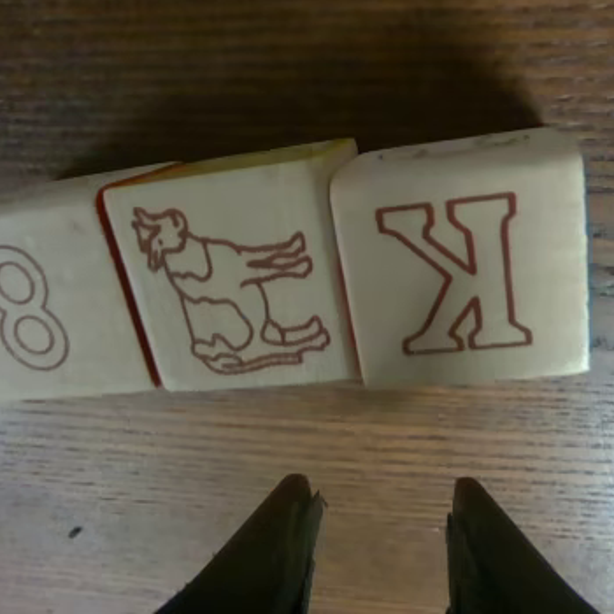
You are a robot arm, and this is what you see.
the animal @ (220, 271) sideways correction = Left by 20 millimeters.
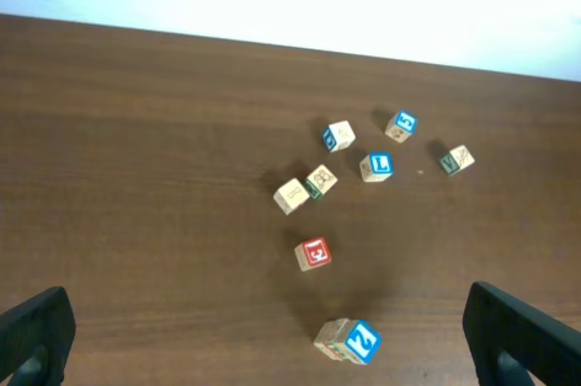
the red-faced cube @ (313, 255) sideways correction = Right by 48 millimeters.
